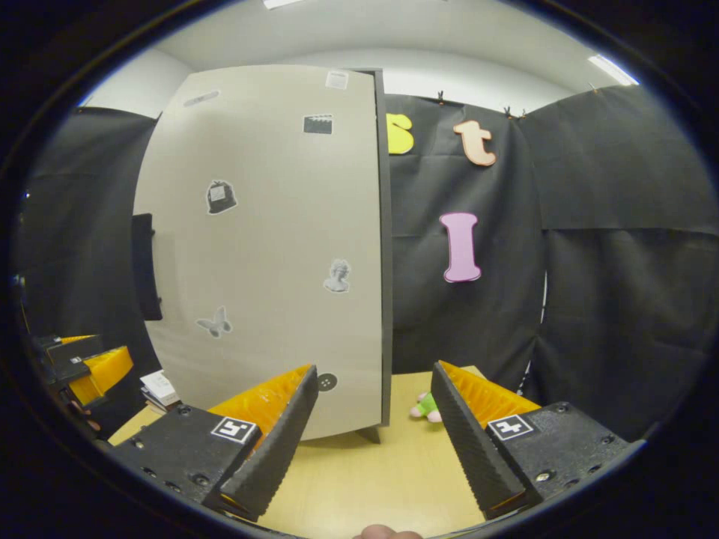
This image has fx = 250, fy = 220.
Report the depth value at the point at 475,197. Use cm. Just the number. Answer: 83.6
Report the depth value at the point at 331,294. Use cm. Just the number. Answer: 32.5
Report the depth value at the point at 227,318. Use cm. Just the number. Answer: 29.2
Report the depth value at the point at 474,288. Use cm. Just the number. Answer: 83.0
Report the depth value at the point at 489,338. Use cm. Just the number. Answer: 83.0
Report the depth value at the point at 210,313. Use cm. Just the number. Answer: 28.5
